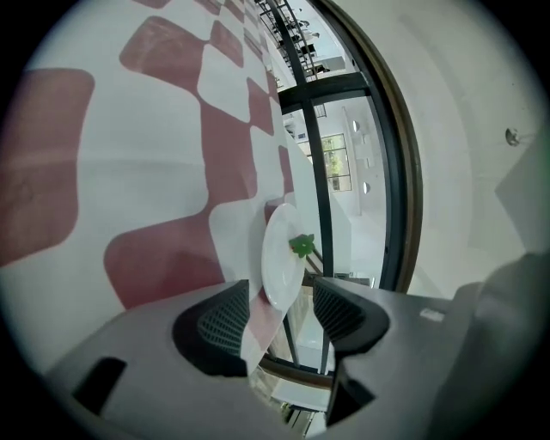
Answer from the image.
Operator: Is it the point at x=317, y=148 or the point at x=208, y=190 that's closer to the camera?
Robot: The point at x=208, y=190, by the look of it.
Operator: Estimate how far the point at x=192, y=193 lies from the point at x=205, y=226 in the physical scene. Give it in m.
Robot: Roughly 0.020 meters.
Operator: Give me the depth of the point at x=205, y=226. Give it in m.
Robot: Estimated at 0.071 meters.
Operator: What distance is there between the point at x=317, y=148 and the point at x=278, y=133, in m?
Robot: Somewhere around 0.152 meters.
Operator: camera to the point at x=278, y=133 longer than camera to the point at x=205, y=147?
Robot: yes
Operator: At what distance from the camera does the point at x=188, y=231 appear, in m?
Robot: I'd estimate 0.060 meters.
Operator: For this image, determine the depth of the point at x=192, y=193. Give it in m.
Robot: Approximately 0.063 meters.
Operator: Straight-line distance, the point at x=188, y=231 to the point at x=205, y=147, in m?
Robot: About 0.055 meters.
